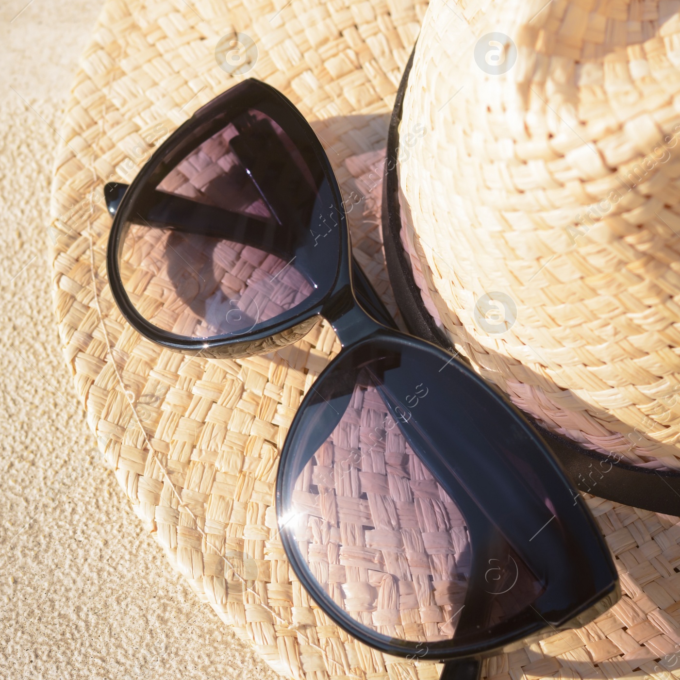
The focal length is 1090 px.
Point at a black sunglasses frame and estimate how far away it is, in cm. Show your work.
Location: (356, 332)
Endpoints: (180, 126), (524, 639)
Span in pixels = √((524 - 180)² + (639 - 126)²) = 618 px
Real span ≈ 14.3 cm
Depth = focal length × real span / span in pixels = 1090 × 14.3 / 618 = 25.2 cm
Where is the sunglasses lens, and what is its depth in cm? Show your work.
Location: (390, 512)
Endpoints: (323, 379), (460, 636)
Span in pixels = √((460 - 323)² + (636 - 379)²) = 291 px
Real span ≈ 6.3 cm
Depth = focal length × real span / span in pixels = 1090 × 6.3 / 291 = 23.6 cm
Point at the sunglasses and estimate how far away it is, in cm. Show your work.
Location: (371, 423)
Endpoints: (166, 140), (524, 638)
Span in pixels = √((524 - 166)² + (638 - 140)²) = 613 px
Real span ≈ 13.5 cm
Depth = focal length × real span / span in pixels = 1090 × 13.5 / 613 = 24.0 cm
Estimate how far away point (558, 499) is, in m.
0.22
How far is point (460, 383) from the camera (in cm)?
23.0
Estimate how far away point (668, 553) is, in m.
0.25
